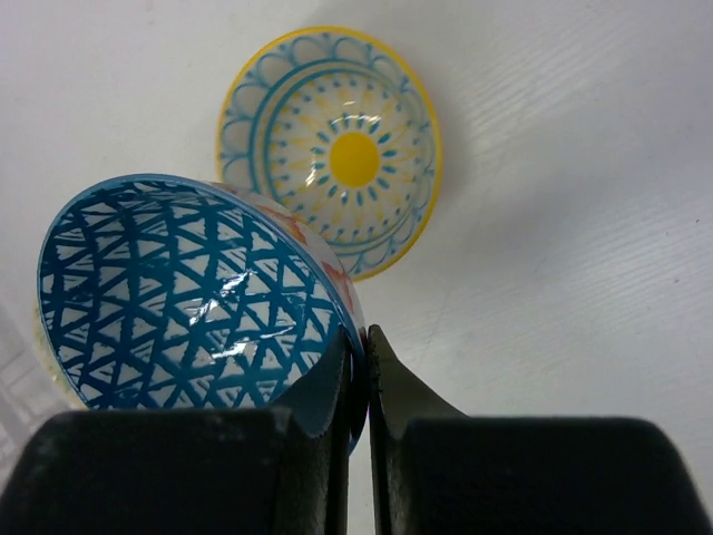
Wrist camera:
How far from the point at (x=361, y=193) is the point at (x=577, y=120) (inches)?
roughly 4.7 in

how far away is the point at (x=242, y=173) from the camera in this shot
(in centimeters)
Close to 23.7 cm.

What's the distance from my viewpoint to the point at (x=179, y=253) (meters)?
Maybe 0.170 m.

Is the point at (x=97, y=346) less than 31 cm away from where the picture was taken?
yes

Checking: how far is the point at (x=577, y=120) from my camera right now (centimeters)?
21.8 cm.

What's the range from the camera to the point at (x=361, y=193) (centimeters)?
About 25.3 cm.

